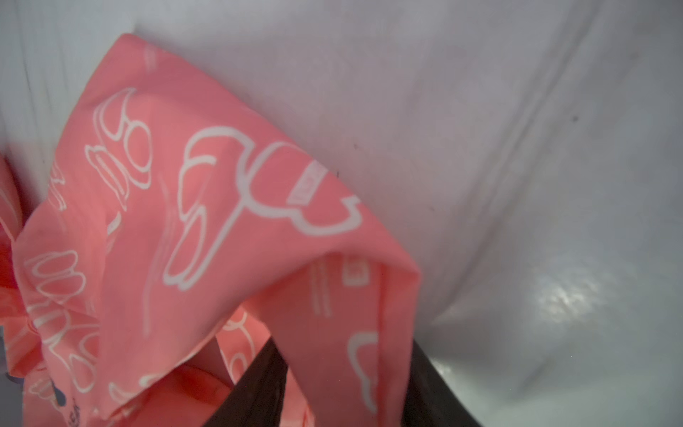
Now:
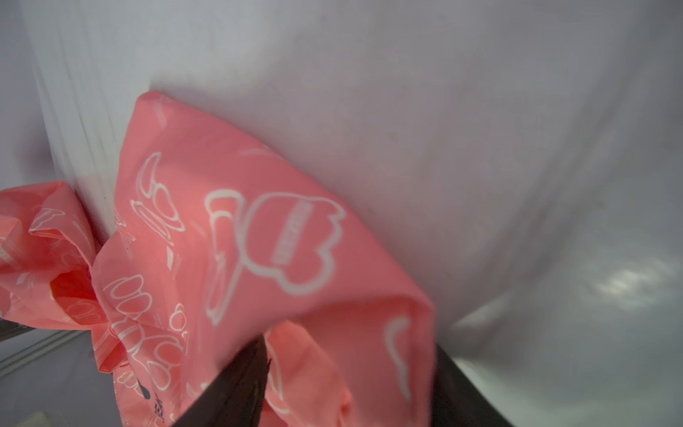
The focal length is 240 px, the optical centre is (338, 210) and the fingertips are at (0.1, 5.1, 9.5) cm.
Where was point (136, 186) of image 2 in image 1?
[98, 128]
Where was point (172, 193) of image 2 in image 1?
[153, 131]
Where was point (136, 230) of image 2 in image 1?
[80, 189]
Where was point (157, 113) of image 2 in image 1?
[136, 51]
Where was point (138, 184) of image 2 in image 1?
[101, 125]
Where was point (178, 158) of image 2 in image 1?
[159, 93]
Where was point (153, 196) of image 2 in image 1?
[125, 137]
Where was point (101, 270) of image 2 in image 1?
[27, 241]
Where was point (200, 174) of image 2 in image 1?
[189, 109]
